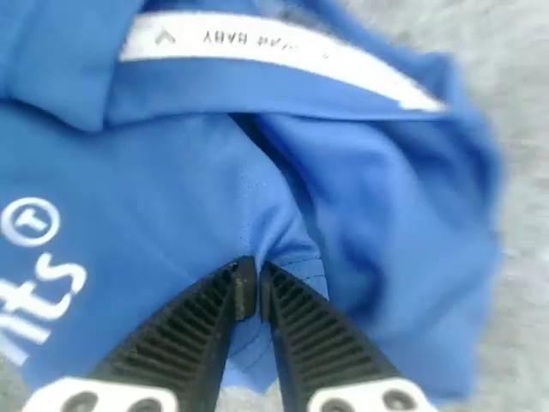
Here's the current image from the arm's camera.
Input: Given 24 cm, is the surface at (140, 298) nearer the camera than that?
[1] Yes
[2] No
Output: [1] Yes
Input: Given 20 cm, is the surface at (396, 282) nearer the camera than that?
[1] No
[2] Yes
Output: [2] Yes
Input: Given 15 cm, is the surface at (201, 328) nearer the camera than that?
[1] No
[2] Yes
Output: [2] Yes
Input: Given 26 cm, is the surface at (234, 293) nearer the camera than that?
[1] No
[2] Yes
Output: [2] Yes
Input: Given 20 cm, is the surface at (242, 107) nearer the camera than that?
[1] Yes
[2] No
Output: [1] Yes
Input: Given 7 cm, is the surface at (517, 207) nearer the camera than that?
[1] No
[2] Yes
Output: [1] No
